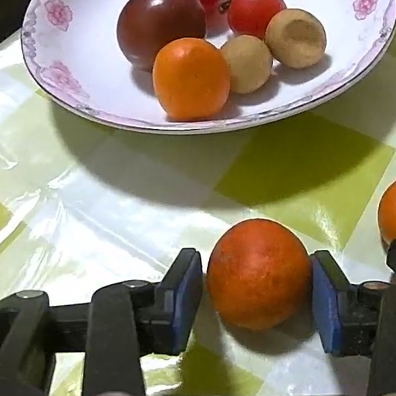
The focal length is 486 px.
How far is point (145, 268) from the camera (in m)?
0.168
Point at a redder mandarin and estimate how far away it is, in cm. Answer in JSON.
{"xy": [258, 273], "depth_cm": 13.7}
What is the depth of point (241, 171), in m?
0.194
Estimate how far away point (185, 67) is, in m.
0.180
